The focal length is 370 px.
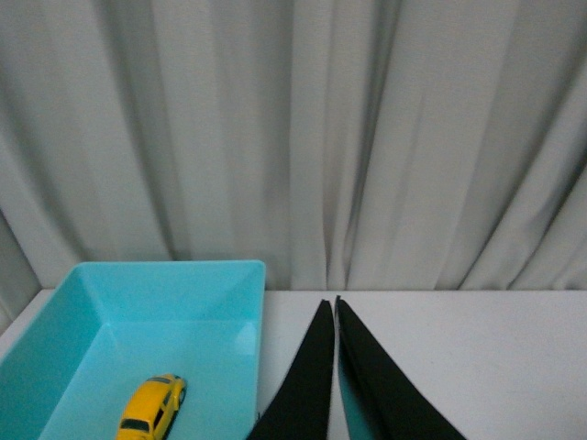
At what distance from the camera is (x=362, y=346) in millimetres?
78

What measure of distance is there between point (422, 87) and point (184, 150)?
0.267 m

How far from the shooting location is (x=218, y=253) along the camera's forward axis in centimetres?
51.4

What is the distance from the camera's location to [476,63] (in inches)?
14.49

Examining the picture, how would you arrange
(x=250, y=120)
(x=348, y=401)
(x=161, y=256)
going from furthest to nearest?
(x=161, y=256), (x=250, y=120), (x=348, y=401)

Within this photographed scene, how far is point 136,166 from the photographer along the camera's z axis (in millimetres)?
423

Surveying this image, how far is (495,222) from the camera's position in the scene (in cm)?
49.9

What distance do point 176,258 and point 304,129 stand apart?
27.2cm

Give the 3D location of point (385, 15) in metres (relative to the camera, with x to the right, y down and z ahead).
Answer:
(0.091, -0.206, 0.356)

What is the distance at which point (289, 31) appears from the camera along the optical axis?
0.366 meters

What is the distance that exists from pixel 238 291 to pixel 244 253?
0.064 meters

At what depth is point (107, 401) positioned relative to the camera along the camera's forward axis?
0.411 m

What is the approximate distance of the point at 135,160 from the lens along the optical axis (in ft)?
1.374

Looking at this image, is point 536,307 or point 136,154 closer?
point 136,154

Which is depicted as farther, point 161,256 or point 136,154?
point 161,256

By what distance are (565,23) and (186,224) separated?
18.64 inches

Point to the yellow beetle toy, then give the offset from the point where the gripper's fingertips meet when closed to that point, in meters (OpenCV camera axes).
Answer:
(153,409), offset (-0.146, 0.159, 0.255)

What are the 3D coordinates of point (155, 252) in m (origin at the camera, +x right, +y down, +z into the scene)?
(-0.190, 0.038, 0.504)

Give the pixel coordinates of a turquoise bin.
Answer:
[111,340]
